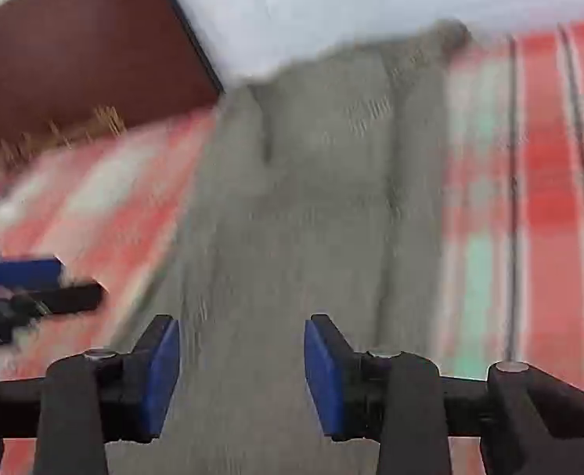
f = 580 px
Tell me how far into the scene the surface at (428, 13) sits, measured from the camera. Looks like 555 mm.
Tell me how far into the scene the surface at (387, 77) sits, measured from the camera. Looks like 501 mm.
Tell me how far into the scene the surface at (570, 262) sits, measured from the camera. Looks like 294 mm.
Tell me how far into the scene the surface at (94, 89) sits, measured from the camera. Looks like 750 mm.
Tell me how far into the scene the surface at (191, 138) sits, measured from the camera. Looks like 640 mm.
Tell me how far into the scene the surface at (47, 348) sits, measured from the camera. Looks like 451 mm.
